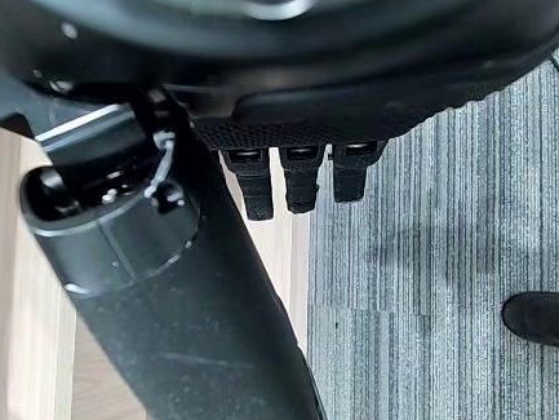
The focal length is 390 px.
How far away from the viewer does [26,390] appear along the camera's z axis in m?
0.352

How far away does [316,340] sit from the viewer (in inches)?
27.79

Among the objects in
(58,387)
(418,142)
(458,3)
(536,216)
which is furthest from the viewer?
(418,142)

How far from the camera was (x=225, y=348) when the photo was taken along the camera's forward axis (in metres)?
0.074

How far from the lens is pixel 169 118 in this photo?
0.067m

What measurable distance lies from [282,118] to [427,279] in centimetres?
62.1

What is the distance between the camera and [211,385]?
7.5 centimetres

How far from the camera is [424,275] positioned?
0.633 meters

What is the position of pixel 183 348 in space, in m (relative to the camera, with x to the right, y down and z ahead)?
(-0.018, 0.026, 0.070)

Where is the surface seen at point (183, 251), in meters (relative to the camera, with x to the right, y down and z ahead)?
(-0.016, 0.007, 0.065)

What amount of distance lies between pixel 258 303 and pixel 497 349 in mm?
614

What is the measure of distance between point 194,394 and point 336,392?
2.212 feet

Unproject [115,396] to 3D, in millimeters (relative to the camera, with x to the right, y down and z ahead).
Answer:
(-312, 351, 704)

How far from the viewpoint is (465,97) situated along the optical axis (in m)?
0.065

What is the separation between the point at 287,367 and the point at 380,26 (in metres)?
0.068

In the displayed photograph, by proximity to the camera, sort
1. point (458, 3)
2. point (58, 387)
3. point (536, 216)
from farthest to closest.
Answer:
point (536, 216) → point (58, 387) → point (458, 3)

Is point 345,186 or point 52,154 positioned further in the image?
point 345,186

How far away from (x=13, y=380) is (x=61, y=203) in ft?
1.351

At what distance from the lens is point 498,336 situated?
1.890 ft

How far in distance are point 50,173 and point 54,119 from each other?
1.0cm

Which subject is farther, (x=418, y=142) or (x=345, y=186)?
(x=418, y=142)

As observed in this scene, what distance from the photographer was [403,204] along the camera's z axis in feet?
2.187

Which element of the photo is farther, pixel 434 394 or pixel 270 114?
pixel 434 394
